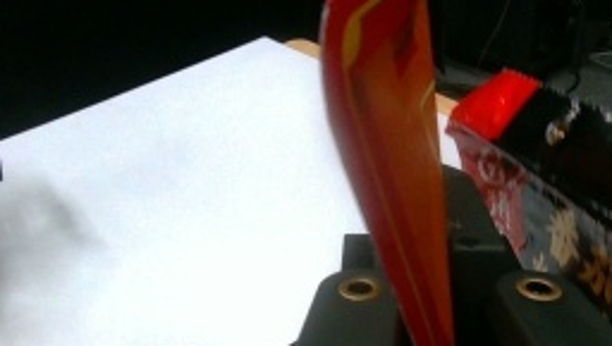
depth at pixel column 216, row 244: 0.476 meters.
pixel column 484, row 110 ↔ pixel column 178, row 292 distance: 0.310 meters.
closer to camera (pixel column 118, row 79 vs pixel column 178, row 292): Pixel column 178, row 292.
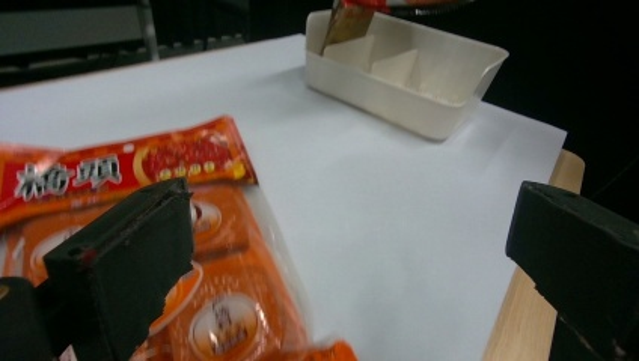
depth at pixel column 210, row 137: 0.301 meters.
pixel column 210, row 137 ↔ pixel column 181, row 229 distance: 0.239 meters.
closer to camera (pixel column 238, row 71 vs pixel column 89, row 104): Pixel column 89, row 104.
